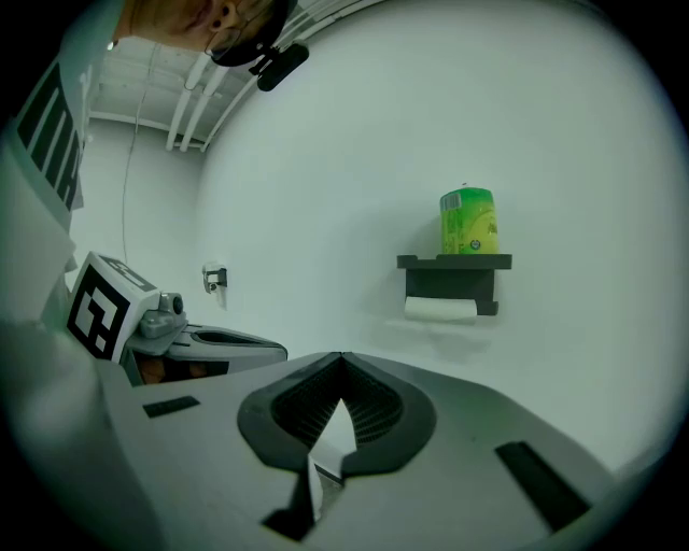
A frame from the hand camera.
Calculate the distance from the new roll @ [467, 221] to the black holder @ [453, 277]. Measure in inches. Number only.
4.8
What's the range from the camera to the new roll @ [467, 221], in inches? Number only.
7.4
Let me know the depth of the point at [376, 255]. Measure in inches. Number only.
14.1
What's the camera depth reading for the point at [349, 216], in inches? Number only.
15.4
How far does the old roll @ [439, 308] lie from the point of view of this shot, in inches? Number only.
8.2
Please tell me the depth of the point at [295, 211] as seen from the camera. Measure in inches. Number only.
19.4
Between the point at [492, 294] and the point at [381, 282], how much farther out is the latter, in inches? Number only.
4.7
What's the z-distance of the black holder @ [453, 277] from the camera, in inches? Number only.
10.7
